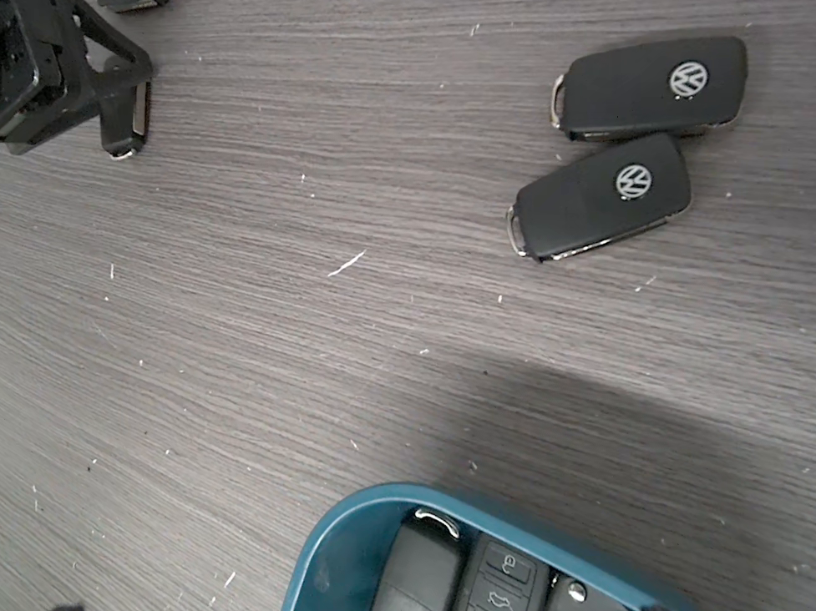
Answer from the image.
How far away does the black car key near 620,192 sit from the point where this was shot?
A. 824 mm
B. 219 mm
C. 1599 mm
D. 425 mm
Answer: B
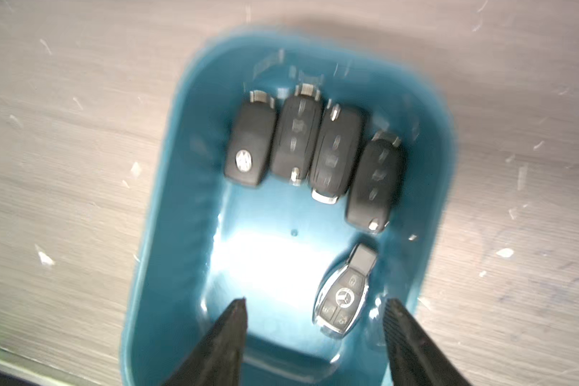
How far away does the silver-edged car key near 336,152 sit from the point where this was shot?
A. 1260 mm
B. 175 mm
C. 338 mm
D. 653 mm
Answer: B
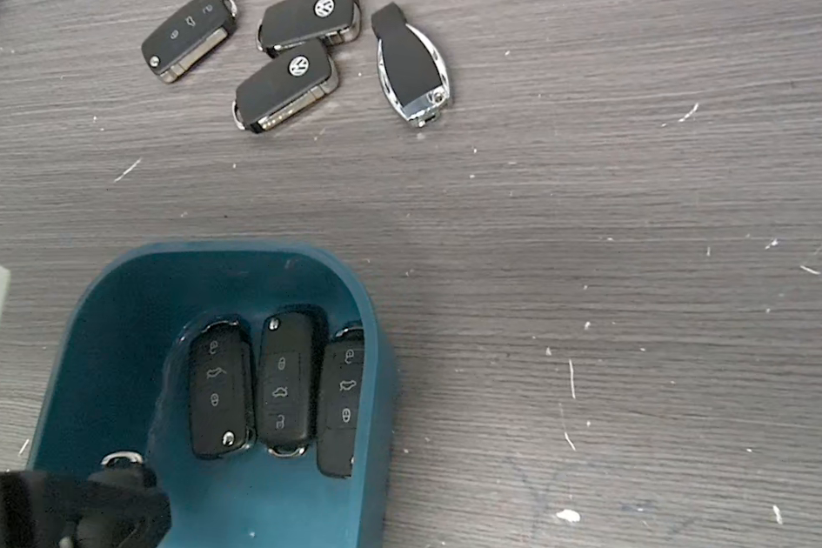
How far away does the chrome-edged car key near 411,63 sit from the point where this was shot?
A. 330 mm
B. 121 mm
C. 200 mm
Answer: A
